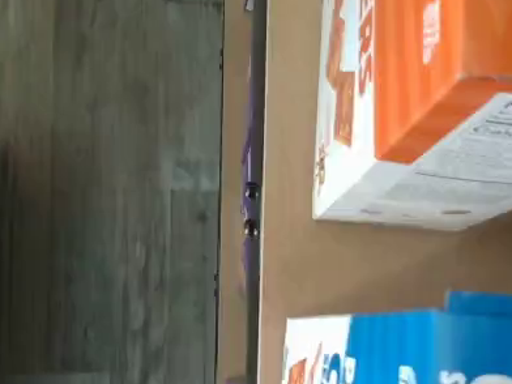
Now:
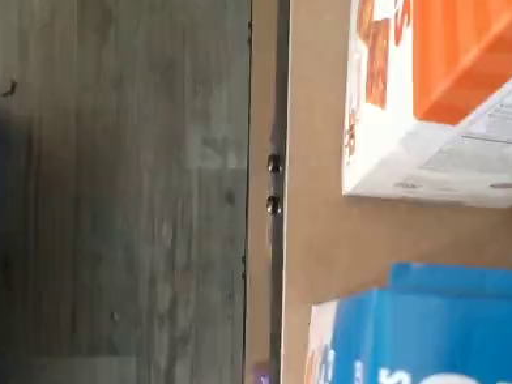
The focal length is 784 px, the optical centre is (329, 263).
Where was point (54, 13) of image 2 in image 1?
[30, 39]
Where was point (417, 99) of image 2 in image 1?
[377, 143]
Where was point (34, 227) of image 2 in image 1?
[9, 247]
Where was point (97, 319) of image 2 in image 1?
[71, 336]
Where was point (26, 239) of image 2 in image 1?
[1, 258]
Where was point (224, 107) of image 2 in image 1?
[196, 130]
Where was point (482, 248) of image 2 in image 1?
[438, 267]
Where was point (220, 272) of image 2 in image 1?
[192, 290]
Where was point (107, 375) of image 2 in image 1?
out of view
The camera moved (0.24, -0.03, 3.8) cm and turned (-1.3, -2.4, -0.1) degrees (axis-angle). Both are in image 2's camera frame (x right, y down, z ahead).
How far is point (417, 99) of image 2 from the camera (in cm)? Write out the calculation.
Same point in image 1: (377, 143)
Lens distortion: small
With the camera's turn undone = (377, 143) rotated by (1.3, 2.4, 0.1) degrees = (411, 124)
Disparity in y = 124 - 99 = 25 px
Pixels from centre = 124 - 263 = -139 px
Depth = (focal length * move down - pixels from centre * move ahead) / disparity = (784 * (-0.03) - (-139) * 3.8) / 25 = (-23.52 - (-528.2)) / 25 = 504.68 / 25 = 20.2 cm
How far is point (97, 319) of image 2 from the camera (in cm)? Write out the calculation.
Same point in image 1: (71, 336)
Lens distortion: small
With the camera's turn undone = (71, 336) rotated by (1.3, 2.4, 0.1) degrees = (107, 317)
Disparity in x = 107 - 97 = 10 px
Pixels from centre = 107 - 329 = -222 px
Depth = (focal length * move right - pixels from centre * move ahead) / disparity = (784 * 0.24 - (-222) * 3.8) / 10 = (188.16 - (-843.6)) / 10 = 1031.76 / 10 = 103.2 cm
